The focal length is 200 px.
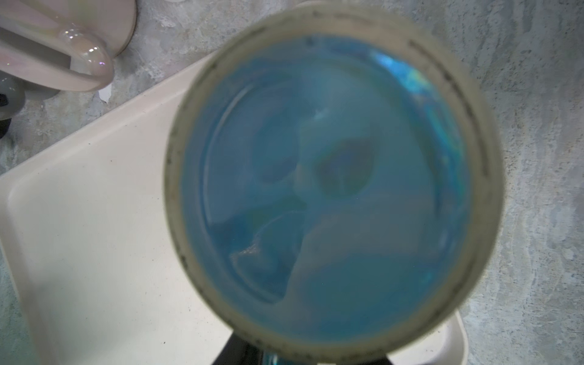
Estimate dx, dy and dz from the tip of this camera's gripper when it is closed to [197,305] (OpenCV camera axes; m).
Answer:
(-0.090, 0.054, 0.088)

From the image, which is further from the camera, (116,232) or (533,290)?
(116,232)

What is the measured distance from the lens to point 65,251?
7.99 inches

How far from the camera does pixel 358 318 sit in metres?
0.098

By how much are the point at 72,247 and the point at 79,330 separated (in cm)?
7.7

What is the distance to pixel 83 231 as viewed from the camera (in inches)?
7.83

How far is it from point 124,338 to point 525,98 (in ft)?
1.244

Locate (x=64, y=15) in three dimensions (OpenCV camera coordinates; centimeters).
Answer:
(-16.6, -11.0, 14.7)

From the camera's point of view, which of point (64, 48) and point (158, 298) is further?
point (158, 298)

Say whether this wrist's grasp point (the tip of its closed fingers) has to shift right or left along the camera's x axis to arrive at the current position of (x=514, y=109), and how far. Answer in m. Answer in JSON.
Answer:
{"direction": "right", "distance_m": 0.149}

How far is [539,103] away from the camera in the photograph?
5.46 inches

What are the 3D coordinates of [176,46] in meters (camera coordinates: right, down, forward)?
(-0.106, -0.109, 0.180)

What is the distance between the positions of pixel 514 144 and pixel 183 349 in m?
0.308

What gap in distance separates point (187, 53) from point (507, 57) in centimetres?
24.4

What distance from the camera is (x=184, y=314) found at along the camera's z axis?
0.609ft

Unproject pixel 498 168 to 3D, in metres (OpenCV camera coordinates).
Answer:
(0.112, -0.006, 0.114)

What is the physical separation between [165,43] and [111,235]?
17.2 cm

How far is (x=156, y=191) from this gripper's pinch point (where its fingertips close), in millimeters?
161

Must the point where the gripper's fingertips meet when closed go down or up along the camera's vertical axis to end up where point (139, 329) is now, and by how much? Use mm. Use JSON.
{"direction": "down", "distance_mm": 80}

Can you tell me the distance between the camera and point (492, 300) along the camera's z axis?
0.148 metres

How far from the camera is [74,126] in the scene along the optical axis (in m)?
0.198

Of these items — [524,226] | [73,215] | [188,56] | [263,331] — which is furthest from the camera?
[73,215]

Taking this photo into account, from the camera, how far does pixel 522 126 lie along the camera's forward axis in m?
0.141

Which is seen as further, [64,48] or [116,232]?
[116,232]

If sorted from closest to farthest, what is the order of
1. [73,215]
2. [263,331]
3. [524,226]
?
[263,331], [524,226], [73,215]

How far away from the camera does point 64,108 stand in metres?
0.199

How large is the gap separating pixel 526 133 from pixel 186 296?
0.954 ft
